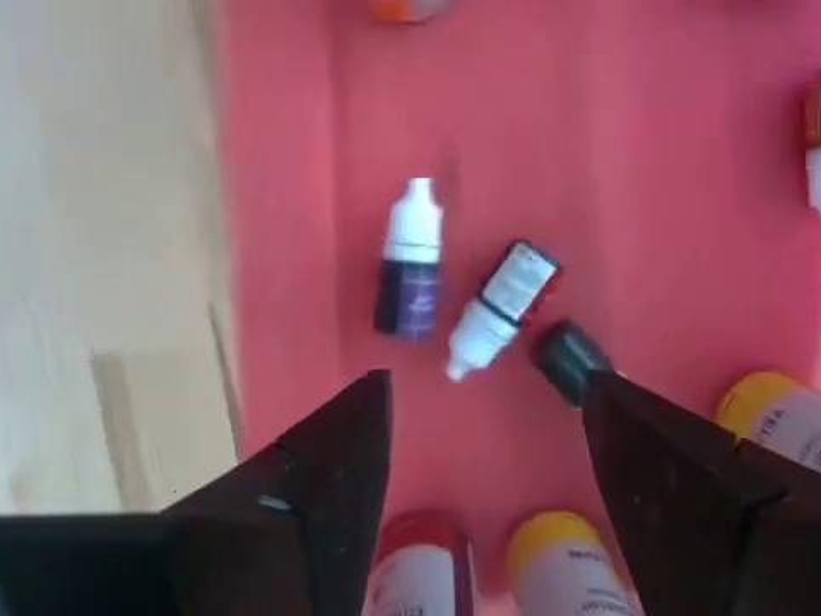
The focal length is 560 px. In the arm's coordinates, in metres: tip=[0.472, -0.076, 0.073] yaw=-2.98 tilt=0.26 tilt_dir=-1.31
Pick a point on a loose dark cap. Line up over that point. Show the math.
Loose dark cap: pixel (573, 358)
Going straight down, the gripper lands at: (488, 347)
Gap right in the picture ≈ 0.029 m
Gap up in the picture ≈ -0.005 m
Picture right, in the arm's axes = (cos(yaw), sin(yaw)) = (cos(-2.98), sin(-2.98)) = (-0.987, -0.161)
Picture up, in the arm's axes = (-sin(yaw), cos(yaw)) = (0.161, -0.987)
Move = gap right × picture right + gap up × picture up = 0.029 × (-0.987, -0.161) + (-0.005) × (0.161, -0.987) = (-0.029, 0.000) m
New position = tip + move = (0.472, -0.076) + (-0.029, 0.000) = (0.443, -0.076) m
Length of the move = √((-0.029)² + 0.000²) = 0.029 m
Lined up to begin with (within 0.02 m)? 0.029 ≥ 0.02, so no
